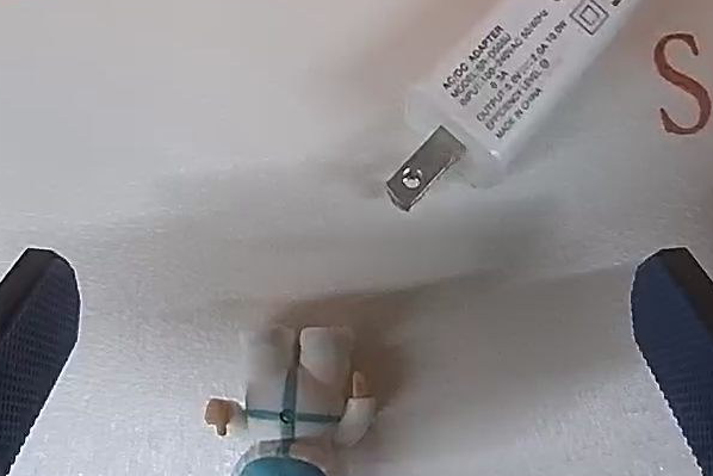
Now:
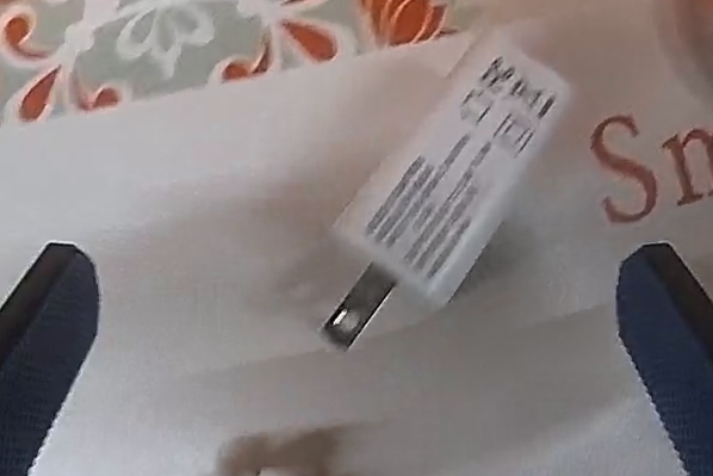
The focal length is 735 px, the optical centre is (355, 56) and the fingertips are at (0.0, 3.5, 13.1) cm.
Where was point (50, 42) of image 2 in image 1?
out of view
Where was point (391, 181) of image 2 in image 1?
[468, 48]
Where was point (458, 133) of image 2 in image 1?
[537, 7]
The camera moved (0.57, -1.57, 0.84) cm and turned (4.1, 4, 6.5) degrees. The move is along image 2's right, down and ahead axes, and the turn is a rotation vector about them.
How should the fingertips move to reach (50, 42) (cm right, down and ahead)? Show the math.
Same point in image 1: out of view, so can't triangulate
Depth ≈ 17.1 cm
Right of the camera ≈ -7.6 cm
Down from the camera ≈ -0.4 cm
From the fingertips = (right, down, depth) - fingertips = (-7.6, -0.4, 17.1) - (0.0, 3.5, 13.1) = (-7.6, -3.9, 4.0) cm
Would closing now pinch that exact spot? no
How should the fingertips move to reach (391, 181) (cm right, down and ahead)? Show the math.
Same point in image 1: (468, 48)
Lens distortion: small
With the camera's turn undone = (468, 48) rotated by (-4.1, -4, -6.5) degrees = (417, 91)
Shift in y = 91 - 181 = -90 px
Pixels from centre = 91 - 56 = 35 px
Depth = (focal length · move down - pixels from centre · move ahead) / shift = (735 · (-1.57) - 35 · 0.84) / (-90) = (-1153.95 - 29.4) / (-90) = -1183.35 / (-90) = 13.1 cm
Right of the camera = (x - centre x) · depth / focal length = (391 - 355) · 13.1 / 735 = 0.6 cm
Down from the camera = (y - centre y) · depth / focal length = (181 - 56) · 13.1 / 735 = 2.2 cm
From the fingertips = (right, down, depth) - fingertips = (0.6, 2.2, 13.1) - (0.0, 3.5, 13.1) = (0.6, -1.3, 0.0) cm
Would closing now pinch that exact spot? maybe
